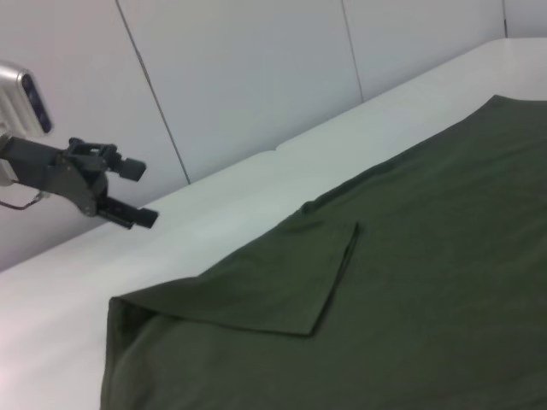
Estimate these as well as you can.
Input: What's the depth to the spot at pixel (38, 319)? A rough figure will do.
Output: 0.63 meters.
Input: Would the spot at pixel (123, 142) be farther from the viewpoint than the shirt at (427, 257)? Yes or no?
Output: Yes.
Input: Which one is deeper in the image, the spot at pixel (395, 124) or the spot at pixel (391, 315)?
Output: The spot at pixel (395, 124).
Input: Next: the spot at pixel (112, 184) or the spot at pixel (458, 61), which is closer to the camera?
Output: The spot at pixel (112, 184).
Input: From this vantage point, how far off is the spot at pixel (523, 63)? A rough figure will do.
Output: 0.94 meters.
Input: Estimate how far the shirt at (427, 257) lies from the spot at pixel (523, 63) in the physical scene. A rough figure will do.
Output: 0.61 meters.
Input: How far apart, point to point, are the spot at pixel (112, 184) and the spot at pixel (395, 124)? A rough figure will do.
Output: 0.48 meters.
